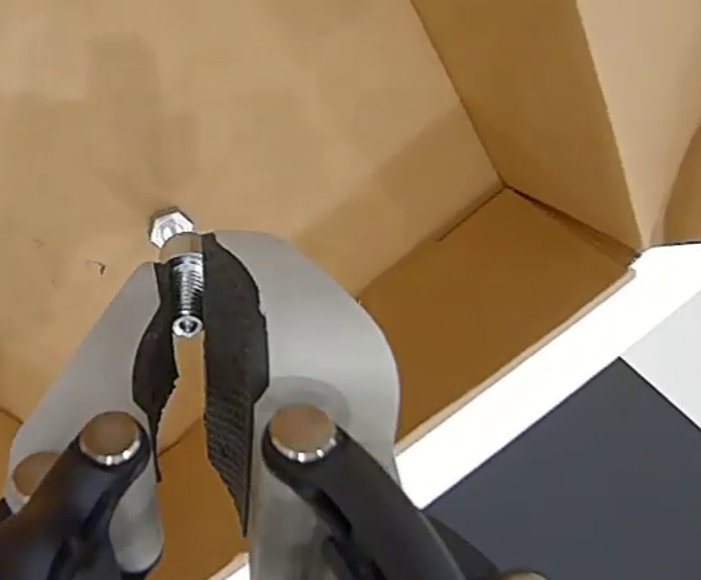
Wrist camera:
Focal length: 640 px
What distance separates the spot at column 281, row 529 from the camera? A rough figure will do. 3 inches, roughly.
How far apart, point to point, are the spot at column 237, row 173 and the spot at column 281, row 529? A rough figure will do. 6 inches or so.
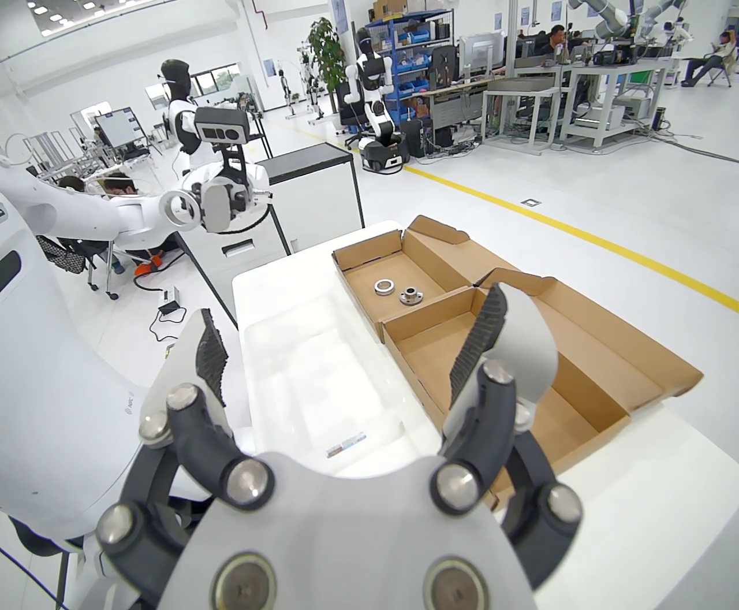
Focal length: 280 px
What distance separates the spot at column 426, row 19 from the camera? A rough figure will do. 159 inches, roughly.
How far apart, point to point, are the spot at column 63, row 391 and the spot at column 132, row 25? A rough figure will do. 286 inches or so.
